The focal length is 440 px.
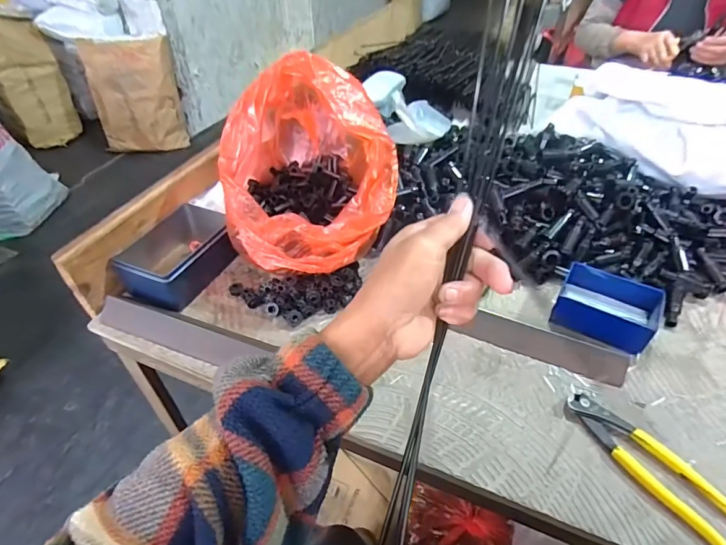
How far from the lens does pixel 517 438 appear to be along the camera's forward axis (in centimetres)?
44.4

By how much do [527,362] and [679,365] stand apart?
0.582 ft

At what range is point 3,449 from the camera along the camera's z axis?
4.404 feet

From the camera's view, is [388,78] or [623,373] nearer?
[623,373]

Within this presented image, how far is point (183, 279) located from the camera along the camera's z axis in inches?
23.09

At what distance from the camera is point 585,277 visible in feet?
1.924

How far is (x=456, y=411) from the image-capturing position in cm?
46.8

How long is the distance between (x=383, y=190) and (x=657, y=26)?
144.3 cm

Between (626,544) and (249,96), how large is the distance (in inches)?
26.17

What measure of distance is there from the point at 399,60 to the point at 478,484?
972mm

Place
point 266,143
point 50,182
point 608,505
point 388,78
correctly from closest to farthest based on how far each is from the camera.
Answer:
point 608,505 → point 266,143 → point 388,78 → point 50,182

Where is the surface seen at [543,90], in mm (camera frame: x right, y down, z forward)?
(485, -488, 1207)

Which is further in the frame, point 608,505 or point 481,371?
point 481,371

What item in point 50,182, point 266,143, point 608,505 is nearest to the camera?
point 608,505

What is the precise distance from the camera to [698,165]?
27.61 inches

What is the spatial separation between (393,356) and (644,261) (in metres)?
0.544

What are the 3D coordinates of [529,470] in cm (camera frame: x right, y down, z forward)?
(16.0, 19.0, 41.9)

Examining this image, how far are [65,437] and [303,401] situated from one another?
5.011 ft

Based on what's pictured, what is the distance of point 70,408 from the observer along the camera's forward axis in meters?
1.424

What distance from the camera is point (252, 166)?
0.671 meters

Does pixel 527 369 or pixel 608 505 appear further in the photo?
pixel 527 369

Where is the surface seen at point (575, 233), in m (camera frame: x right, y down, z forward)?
(0.303, -0.055, 0.636)

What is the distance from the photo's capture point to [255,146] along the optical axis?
651 millimetres
